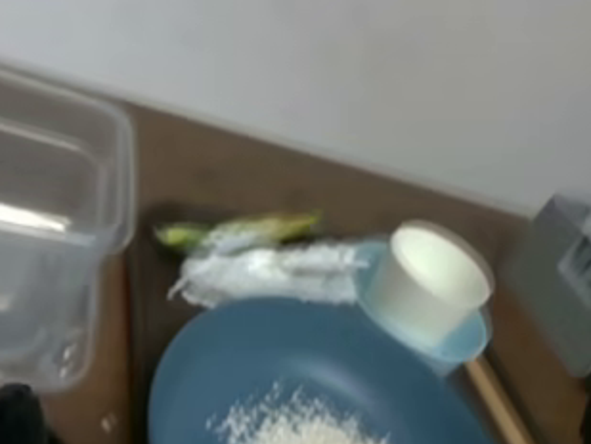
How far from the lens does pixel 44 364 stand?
33.3 centimetres

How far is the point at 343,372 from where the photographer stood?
401mm

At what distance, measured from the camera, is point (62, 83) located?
0.59m

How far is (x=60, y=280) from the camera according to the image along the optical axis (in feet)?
0.97

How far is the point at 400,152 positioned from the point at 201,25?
0.28 metres

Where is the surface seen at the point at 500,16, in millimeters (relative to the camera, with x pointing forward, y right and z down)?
(653, 220, -221)

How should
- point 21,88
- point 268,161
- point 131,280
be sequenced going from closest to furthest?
point 21,88, point 131,280, point 268,161

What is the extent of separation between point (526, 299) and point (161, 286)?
388 millimetres

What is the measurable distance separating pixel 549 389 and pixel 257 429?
0.977 ft

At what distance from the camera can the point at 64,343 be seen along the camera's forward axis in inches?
13.72

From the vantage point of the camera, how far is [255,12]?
59.0 cm

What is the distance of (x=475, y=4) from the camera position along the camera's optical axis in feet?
2.10

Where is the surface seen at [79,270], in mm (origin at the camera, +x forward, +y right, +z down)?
(291, -100, 22)

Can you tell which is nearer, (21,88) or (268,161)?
(21,88)

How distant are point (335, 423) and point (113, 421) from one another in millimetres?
133

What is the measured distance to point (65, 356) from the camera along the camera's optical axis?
1.124ft

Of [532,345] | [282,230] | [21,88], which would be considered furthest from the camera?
[532,345]

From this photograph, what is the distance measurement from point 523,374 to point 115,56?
0.47 metres

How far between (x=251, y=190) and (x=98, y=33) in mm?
200

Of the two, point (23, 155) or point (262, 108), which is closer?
point (23, 155)

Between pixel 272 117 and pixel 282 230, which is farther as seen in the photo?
pixel 272 117

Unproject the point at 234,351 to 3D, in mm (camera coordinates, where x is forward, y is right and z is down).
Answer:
(371, -36, 76)

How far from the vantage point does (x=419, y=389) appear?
1.279 feet
